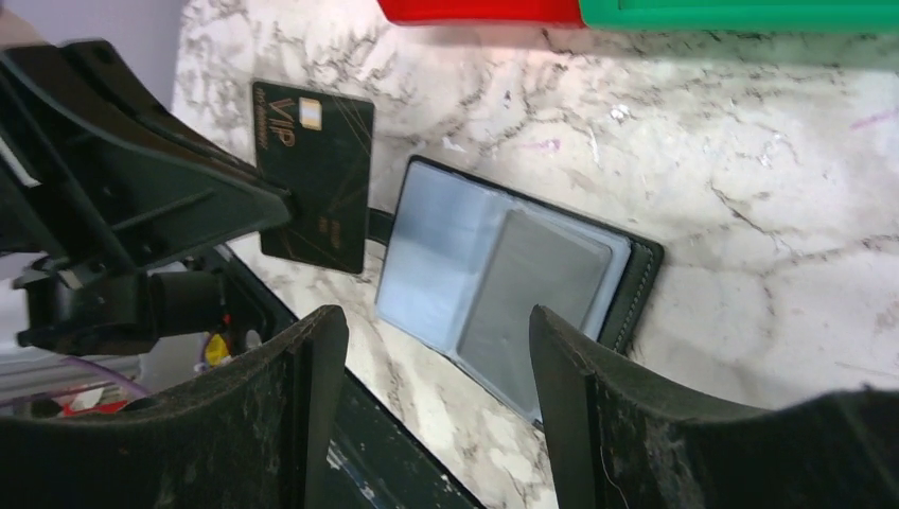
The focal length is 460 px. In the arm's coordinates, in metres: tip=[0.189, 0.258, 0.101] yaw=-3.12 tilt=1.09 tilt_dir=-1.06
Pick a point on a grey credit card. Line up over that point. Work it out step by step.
Grey credit card: at (547, 264)
Going straight down, the gripper lands at: (570, 300)
Error right in the picture ≈ -0.006 m
Error up in the picture ≈ 0.017 m
Picture right, in the arm's axes = (cos(yaw), sin(yaw)) = (cos(-3.12), sin(-3.12)) = (-1.000, -0.022)
Picture up, in the arm's axes = (-sin(yaw), cos(yaw)) = (0.022, -1.000)
Move = error right * picture right + error up * picture up = -0.006 * (-1.000, -0.022) + 0.017 * (0.022, -1.000) = (0.006, -0.017) m
Goal = tip + move = (0.189, 0.258) + (0.006, -0.017) = (0.195, 0.241) m
Length of the move = sqrt(0.006^2 + (-0.017)^2) = 0.018 m
Already lined up (within 0.02 m)? 0.018 < 0.02, so yes
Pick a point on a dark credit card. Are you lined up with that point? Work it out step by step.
Dark credit card: at (313, 126)
Going straight down, the gripper lands at: (570, 300)
Error right in the picture ≈ -0.068 m
Error up in the picture ≈ 0.075 m
Picture right, in the arm's axes = (cos(yaw), sin(yaw)) = (cos(-3.12), sin(-3.12)) = (-1.000, -0.022)
Picture up, in the arm's axes = (-sin(yaw), cos(yaw)) = (0.022, -1.000)
Move = error right * picture right + error up * picture up = -0.068 * (-1.000, -0.022) + 0.075 * (0.022, -1.000) = (0.070, -0.074) m
Goal = tip + move = (0.189, 0.258) + (0.070, -0.074) = (0.259, 0.184) m
Length of the move = sqrt(0.070^2 + (-0.074)^2) = 0.102 m
Lined up (within 0.02 m)? 0.102 >= 0.02, so no
